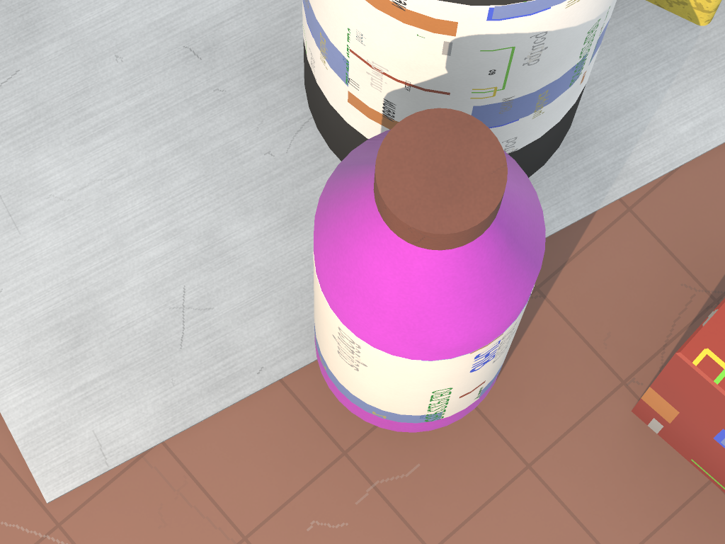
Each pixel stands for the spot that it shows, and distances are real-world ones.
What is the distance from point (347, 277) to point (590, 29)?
9.4 cm

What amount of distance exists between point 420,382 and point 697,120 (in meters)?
0.153

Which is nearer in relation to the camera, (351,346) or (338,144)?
(351,346)

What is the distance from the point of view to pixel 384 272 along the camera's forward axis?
1.534 feet

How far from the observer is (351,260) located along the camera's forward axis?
1.557 feet

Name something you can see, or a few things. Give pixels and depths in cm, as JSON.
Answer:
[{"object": "bottle", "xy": [423, 270], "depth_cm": 46.2}]

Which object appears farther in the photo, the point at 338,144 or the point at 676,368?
the point at 338,144

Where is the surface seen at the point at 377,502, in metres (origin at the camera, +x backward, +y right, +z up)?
(-0.586, 0.005, -0.069)

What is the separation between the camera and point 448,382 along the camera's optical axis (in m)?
0.526

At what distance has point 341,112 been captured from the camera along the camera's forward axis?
57.2 centimetres

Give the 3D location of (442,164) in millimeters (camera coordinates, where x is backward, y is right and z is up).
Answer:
(-443, 18, 24)

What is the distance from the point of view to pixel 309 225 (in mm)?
607

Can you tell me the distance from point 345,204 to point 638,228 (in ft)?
0.531

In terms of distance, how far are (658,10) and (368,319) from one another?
0.199 metres

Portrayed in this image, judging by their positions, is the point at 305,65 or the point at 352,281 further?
the point at 305,65

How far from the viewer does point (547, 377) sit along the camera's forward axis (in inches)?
23.50

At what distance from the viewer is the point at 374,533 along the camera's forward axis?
22.96 inches

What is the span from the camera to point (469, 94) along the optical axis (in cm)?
51.7
